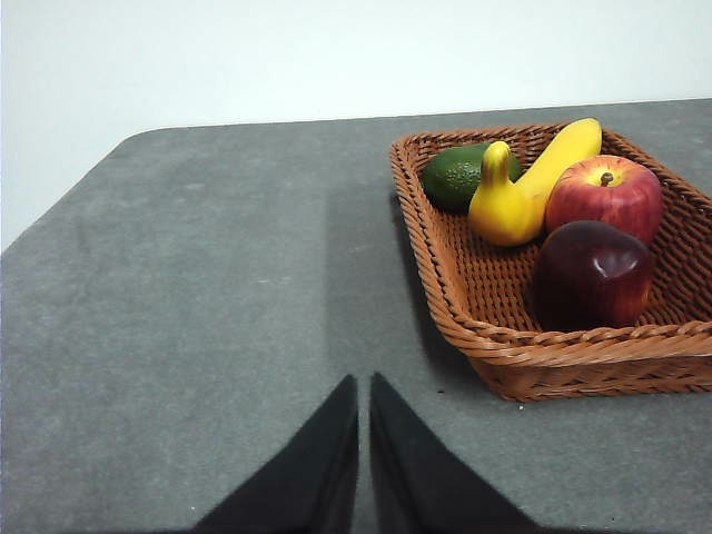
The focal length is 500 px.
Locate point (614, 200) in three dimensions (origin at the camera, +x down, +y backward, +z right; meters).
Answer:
(-0.041, -0.308, 0.152)

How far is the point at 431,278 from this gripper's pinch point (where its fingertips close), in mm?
147

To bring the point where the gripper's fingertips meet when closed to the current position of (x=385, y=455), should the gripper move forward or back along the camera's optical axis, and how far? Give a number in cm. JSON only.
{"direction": "back", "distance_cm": 3.1}

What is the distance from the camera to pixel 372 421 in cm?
11.0

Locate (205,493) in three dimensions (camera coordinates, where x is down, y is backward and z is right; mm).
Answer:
(104, -233, -73)

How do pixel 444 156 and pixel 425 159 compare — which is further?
pixel 425 159

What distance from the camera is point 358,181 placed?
20.69 inches

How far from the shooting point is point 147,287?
0.375m

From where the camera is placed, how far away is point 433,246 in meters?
0.290

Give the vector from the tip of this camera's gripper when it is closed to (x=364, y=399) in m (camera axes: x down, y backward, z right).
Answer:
(0.043, -0.153, -0.001)

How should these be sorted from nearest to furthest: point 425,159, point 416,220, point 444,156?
point 416,220 < point 444,156 < point 425,159

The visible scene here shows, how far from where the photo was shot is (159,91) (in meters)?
0.675

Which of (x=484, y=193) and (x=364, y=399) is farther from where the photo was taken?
(x=484, y=193)

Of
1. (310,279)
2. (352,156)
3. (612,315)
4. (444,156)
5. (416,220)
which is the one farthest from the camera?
(352,156)

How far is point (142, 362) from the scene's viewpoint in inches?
12.15

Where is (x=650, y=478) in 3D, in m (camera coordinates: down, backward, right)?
(0.096, -0.230, 0.130)

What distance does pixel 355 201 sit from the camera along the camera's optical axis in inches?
19.14

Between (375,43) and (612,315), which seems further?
(375,43)

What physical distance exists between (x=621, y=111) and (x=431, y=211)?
0.436 m

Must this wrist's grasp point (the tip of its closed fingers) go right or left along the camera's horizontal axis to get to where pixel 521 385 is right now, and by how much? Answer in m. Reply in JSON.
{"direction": "right", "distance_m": 0.077}

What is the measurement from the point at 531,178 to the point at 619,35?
0.447 meters

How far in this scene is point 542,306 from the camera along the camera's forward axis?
0.295 m

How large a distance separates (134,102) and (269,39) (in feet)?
0.665

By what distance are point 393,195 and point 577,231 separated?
9.46 inches

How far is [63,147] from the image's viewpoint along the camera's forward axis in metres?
0.704

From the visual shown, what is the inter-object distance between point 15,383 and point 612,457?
327 mm

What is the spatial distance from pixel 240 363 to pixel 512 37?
57.9 cm
